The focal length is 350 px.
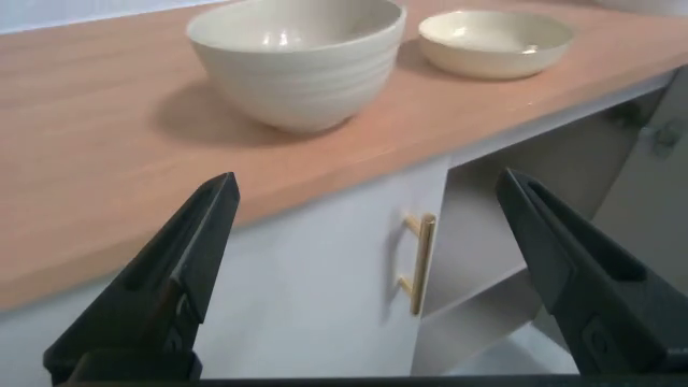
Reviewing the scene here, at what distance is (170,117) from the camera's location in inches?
10.90

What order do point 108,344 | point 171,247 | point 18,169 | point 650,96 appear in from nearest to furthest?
1. point 108,344
2. point 171,247
3. point 18,169
4. point 650,96

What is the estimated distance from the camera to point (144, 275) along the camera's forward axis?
0.080 meters

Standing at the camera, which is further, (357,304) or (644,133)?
(644,133)

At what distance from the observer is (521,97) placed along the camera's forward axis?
11.19 inches

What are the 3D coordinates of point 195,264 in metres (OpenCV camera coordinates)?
(-0.038, 0.017, 0.089)

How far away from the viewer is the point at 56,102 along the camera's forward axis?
0.311 meters

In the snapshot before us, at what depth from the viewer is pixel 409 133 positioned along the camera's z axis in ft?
0.800

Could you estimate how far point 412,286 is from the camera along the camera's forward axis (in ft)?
1.200

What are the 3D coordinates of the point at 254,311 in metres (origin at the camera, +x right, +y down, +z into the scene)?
(-0.070, 0.089, 0.273)

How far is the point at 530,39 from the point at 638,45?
135mm

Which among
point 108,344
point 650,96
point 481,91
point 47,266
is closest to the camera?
point 108,344

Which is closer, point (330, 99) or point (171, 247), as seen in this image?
point (171, 247)

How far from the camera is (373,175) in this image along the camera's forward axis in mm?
229

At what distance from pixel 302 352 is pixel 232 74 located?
0.899 ft

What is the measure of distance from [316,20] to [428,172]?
0.515 feet

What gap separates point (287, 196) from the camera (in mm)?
206

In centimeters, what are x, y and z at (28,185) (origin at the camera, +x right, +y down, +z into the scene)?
(-19.1, -0.8, 20.8)

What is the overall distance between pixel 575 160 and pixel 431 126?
473mm

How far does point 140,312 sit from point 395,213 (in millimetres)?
228

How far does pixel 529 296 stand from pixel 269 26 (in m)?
0.797

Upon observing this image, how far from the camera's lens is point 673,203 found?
0.487 meters
